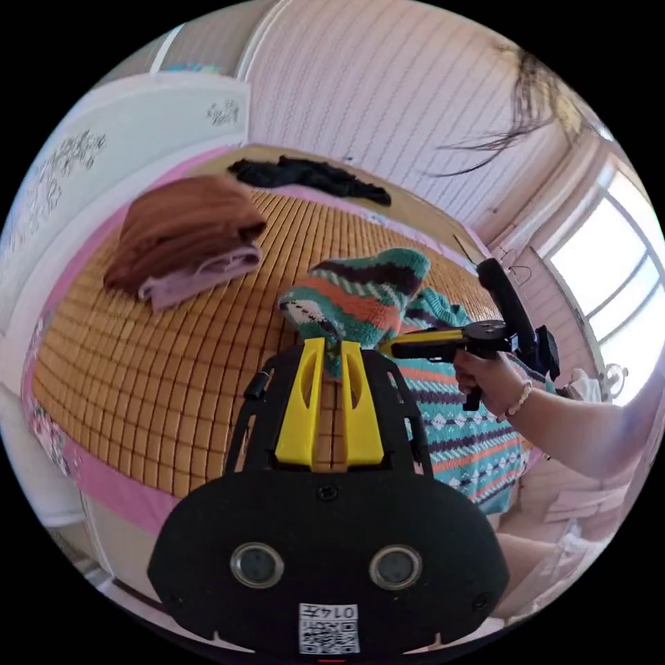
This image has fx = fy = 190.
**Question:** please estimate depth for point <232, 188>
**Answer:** 30.5 cm.

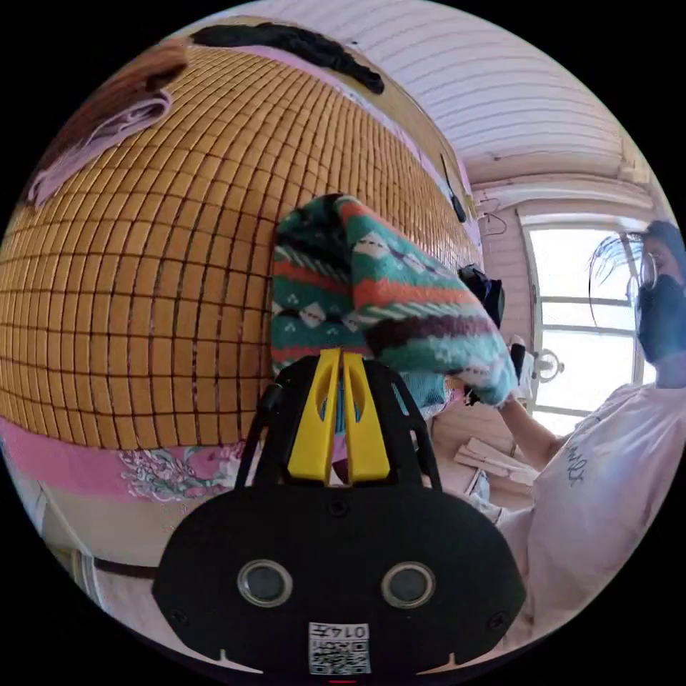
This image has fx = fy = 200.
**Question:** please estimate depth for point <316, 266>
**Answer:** 24.0 cm.

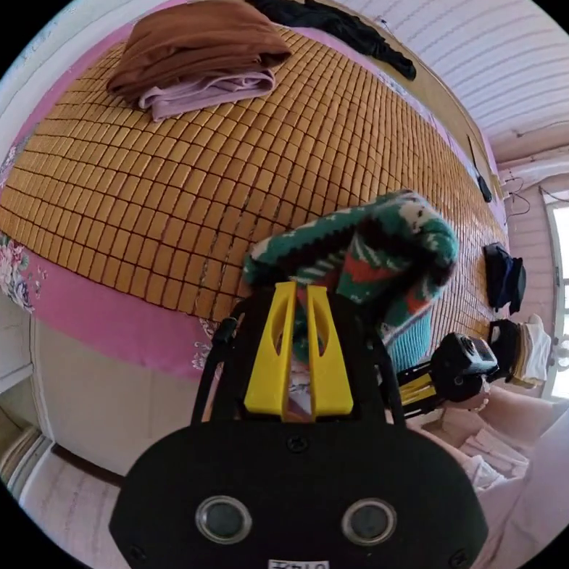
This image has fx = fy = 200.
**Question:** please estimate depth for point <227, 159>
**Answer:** 27.8 cm.

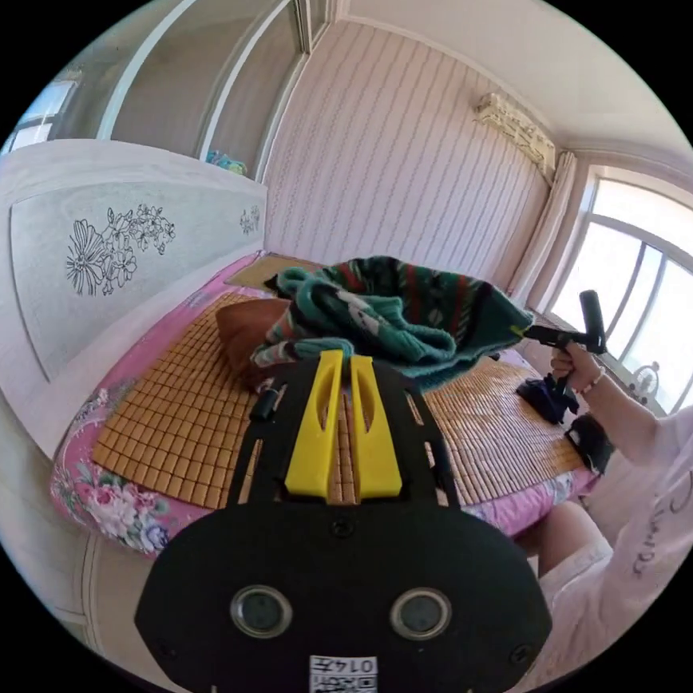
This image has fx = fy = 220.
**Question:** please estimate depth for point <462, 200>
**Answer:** 163.0 cm.

